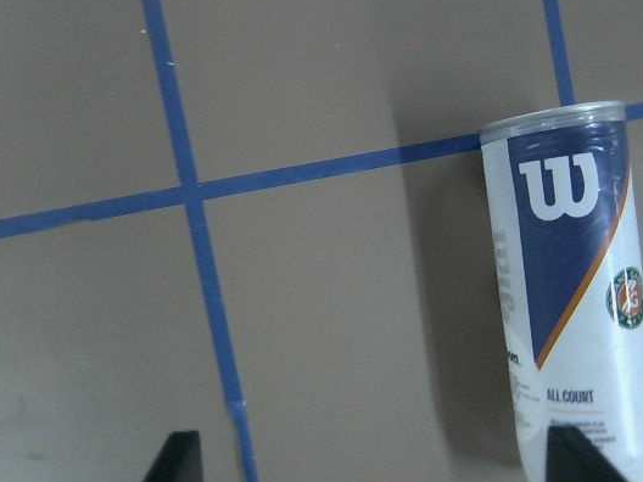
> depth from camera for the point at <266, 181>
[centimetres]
32.4 cm.
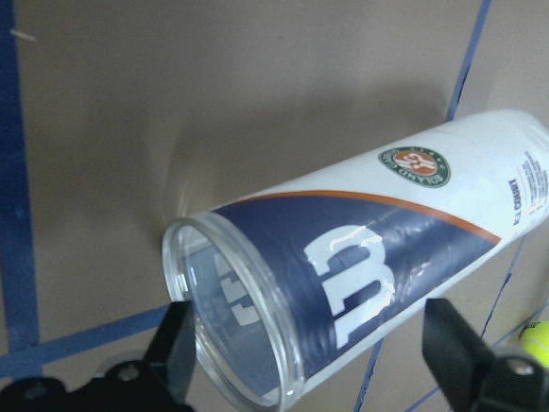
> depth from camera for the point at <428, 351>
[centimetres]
14.3 cm.
